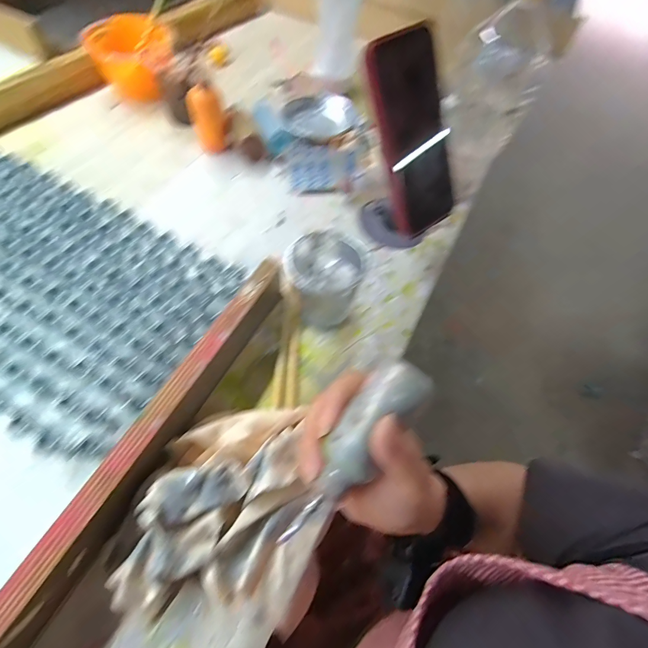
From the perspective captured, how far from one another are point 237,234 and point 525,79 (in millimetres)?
378

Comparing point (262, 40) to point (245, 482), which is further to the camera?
point (262, 40)

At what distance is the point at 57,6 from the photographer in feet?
2.201

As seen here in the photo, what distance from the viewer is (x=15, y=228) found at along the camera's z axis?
34.0 centimetres

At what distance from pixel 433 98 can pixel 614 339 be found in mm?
1608

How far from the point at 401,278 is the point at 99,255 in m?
0.298

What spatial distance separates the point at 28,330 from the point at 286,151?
34.4cm

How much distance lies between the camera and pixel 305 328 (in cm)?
32.9

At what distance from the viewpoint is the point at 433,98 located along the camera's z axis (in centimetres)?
32.4

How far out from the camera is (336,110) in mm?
504

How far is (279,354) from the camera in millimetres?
317

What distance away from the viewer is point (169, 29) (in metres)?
0.493

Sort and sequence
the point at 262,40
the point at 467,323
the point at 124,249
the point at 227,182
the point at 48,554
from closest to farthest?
the point at 48,554, the point at 124,249, the point at 227,182, the point at 262,40, the point at 467,323

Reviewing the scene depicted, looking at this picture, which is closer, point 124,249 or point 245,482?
point 245,482

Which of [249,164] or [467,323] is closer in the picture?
[249,164]

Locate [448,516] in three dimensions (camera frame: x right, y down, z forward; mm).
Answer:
(101, 157, 287)

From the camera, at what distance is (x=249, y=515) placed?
0.245 meters

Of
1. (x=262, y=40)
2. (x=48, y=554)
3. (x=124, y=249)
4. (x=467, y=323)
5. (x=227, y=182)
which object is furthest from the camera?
(x=467, y=323)

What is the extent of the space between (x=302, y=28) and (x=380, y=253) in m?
0.518

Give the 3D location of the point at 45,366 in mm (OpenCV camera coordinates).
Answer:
(-217, 33, 275)

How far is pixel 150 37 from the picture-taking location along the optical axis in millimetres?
494

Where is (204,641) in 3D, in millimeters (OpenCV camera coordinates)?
(-74, 197, 219)

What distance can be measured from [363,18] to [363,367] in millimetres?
681
